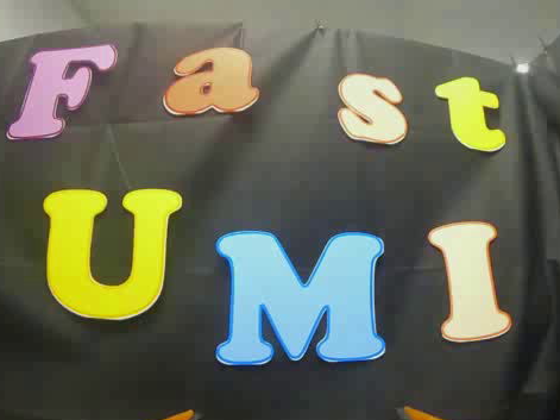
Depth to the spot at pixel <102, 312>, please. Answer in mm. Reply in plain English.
The camera is separated from the spot at pixel <102, 312> by 754 millimetres.

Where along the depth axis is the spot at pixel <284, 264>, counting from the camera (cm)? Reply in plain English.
The distance from the camera to the spot at pixel <284, 264> is 80 centimetres.

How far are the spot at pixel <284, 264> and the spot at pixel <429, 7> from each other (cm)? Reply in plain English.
From the spot at pixel <284, 264> to the spot at pixel <429, 7> it is 162 centimetres.

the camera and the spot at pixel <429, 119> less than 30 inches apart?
no

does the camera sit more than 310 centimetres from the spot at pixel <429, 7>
no

